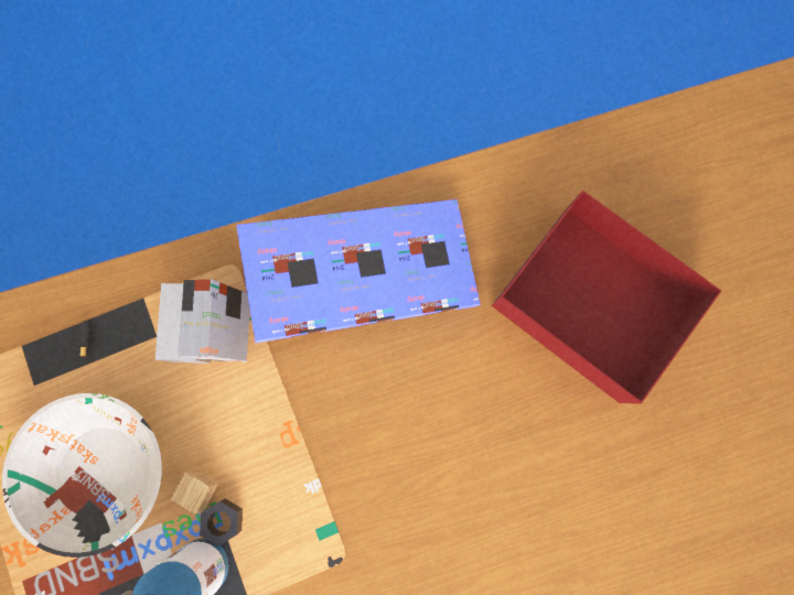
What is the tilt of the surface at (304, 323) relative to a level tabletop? 13°.
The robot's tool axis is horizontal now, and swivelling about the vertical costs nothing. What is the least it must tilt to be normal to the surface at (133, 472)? 90°.
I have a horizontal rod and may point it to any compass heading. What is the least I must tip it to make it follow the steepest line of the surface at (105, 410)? 51°.
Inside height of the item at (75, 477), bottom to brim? 40 mm.
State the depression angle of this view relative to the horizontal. 81°.
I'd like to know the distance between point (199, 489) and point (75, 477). 143 mm.
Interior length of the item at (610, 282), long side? 172 mm.
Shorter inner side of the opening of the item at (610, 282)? 142 mm.
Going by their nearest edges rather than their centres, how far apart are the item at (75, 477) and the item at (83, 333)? 56 mm.
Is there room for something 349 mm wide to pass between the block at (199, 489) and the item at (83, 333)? Nope.
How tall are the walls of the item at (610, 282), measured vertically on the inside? 61 mm.
